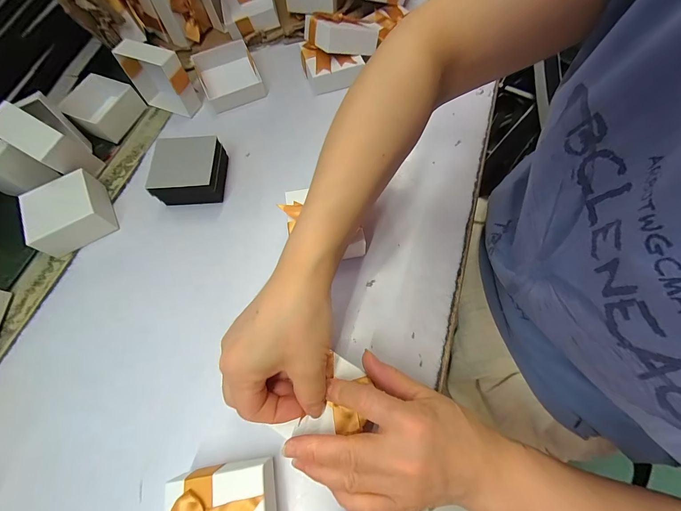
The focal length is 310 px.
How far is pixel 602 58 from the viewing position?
170mm

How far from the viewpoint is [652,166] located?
150 mm

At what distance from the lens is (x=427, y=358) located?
0.893 ft

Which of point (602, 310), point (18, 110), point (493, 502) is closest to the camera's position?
point (602, 310)

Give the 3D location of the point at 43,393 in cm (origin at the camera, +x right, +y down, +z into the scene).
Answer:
(-26.1, 12.1, 26.9)

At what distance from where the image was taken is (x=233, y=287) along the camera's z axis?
12.12 inches

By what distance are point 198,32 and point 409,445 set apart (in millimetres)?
542

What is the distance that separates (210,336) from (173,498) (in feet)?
0.392

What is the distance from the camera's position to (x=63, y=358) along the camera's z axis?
0.914 feet

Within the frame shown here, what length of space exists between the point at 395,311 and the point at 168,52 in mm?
364

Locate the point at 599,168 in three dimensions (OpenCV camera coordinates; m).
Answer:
(0.148, -0.050, 0.176)

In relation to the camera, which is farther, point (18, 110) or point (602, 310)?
point (18, 110)

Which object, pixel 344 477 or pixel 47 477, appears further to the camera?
pixel 47 477

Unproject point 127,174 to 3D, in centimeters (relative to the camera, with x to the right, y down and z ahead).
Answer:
(-25.2, -9.5, 36.3)

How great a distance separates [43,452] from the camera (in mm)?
254

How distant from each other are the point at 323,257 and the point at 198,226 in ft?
0.676

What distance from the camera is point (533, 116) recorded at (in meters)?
0.570

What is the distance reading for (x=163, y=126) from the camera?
1.278 feet

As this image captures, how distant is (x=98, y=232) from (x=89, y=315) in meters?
0.087

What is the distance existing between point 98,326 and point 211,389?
0.127m

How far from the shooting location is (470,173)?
0.350 m

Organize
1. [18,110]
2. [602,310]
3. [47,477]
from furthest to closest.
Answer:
1. [18,110]
2. [47,477]
3. [602,310]

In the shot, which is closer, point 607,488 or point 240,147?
point 607,488
